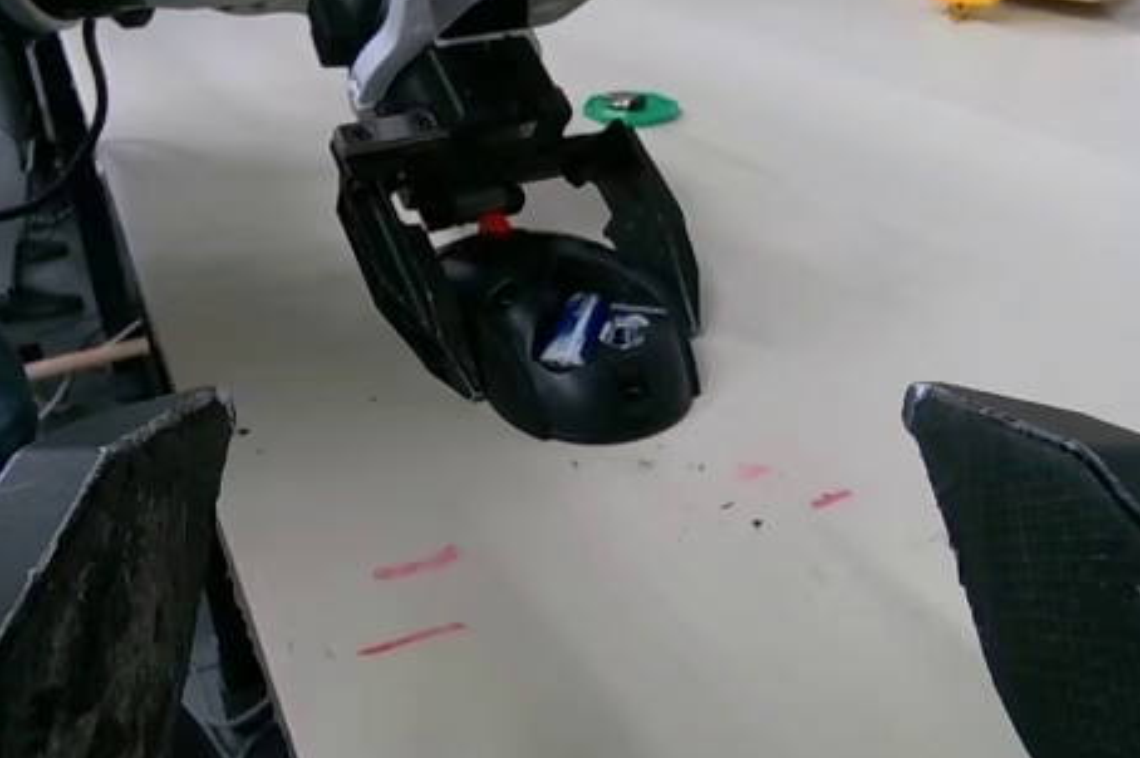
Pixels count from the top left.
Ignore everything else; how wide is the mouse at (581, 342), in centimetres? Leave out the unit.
5.6
